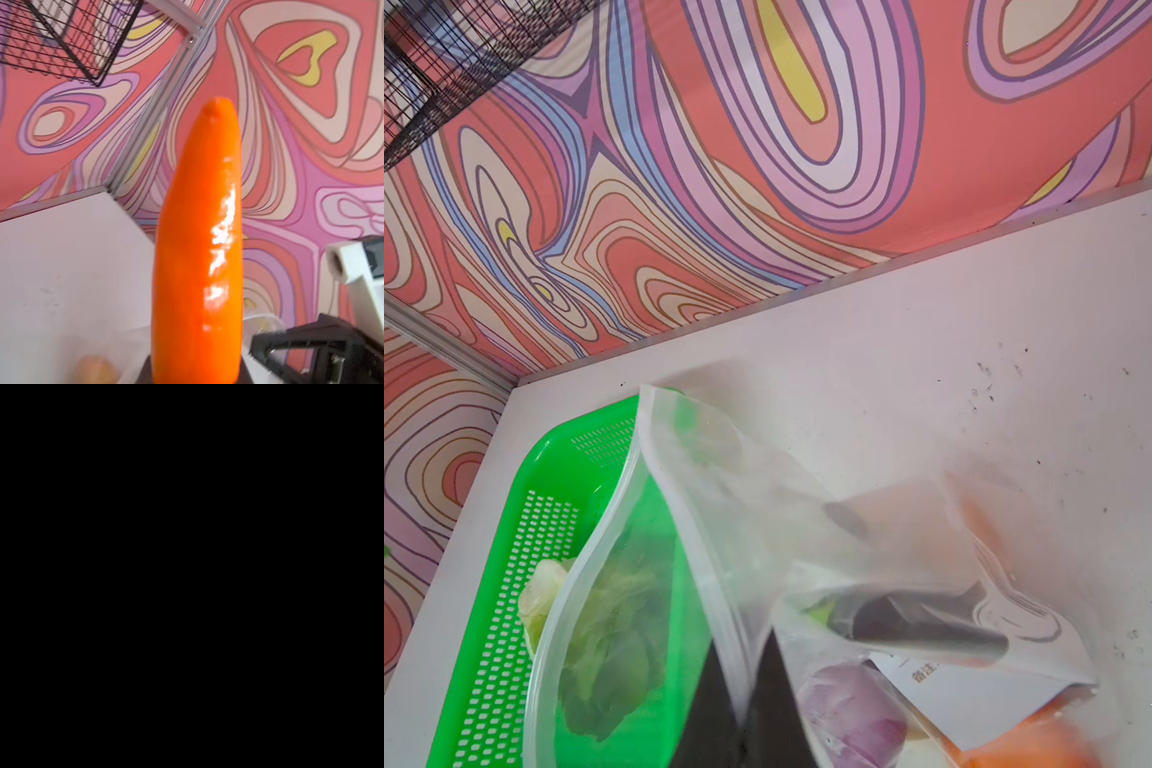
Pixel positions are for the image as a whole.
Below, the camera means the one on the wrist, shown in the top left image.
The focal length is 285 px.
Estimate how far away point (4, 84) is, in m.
0.416
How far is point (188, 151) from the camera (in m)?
0.077
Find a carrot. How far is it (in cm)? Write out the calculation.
Location: (199, 246)
Opposite edges: (153, 282), (242, 283)
Size in pixels = √((242 − 153)² + (283 − 282)²) = 89 px
Physical size ≈ 2.4 cm
Distance = focal length × physical size ÷ size in pixels = 285 × 2.4 ÷ 89 = 7.7 cm
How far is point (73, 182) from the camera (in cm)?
70.3
